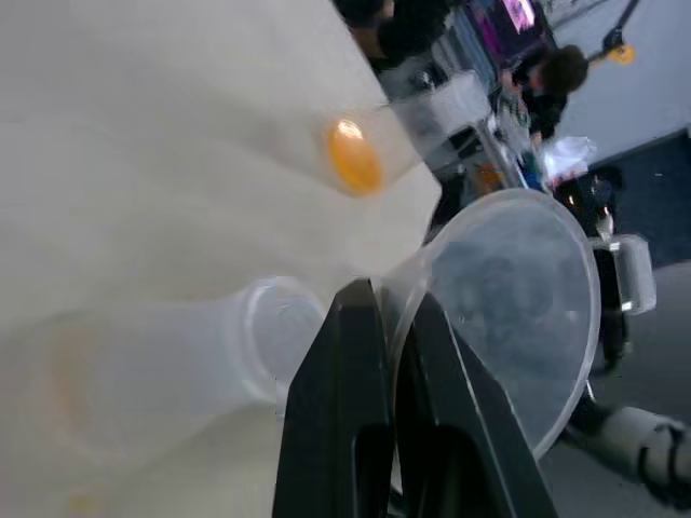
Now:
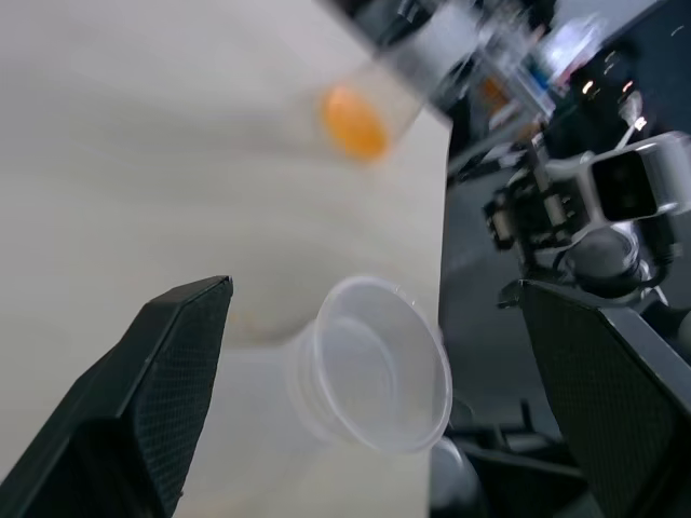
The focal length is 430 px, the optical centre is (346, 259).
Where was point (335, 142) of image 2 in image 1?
[329, 168]
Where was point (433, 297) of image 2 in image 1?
hidden
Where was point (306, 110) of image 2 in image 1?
[310, 131]
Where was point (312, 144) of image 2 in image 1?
[308, 162]
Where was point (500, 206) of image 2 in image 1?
moved
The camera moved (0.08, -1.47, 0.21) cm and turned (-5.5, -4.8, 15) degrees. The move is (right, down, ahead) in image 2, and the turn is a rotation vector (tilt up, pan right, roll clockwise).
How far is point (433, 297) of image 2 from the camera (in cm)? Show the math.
Match in image 1: hidden, so can't triangulate
Depth by eye ≈ 40.4 cm
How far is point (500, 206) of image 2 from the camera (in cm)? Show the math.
Match in image 1: it moved, so can't triangulate
Depth by eye ≈ 30.6 cm
